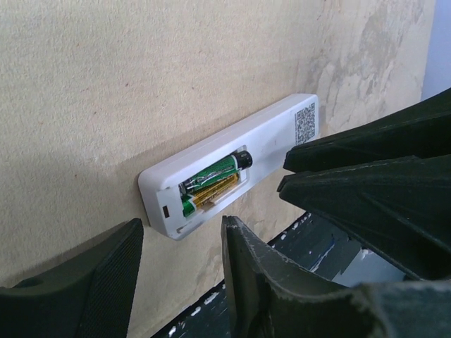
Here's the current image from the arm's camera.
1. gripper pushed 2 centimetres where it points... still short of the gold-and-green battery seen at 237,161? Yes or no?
Yes.
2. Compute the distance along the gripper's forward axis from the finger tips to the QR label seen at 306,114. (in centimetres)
9.0 centimetres.
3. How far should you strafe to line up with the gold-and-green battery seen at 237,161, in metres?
Right 0.027 metres.
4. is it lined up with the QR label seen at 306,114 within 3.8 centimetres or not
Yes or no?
No.
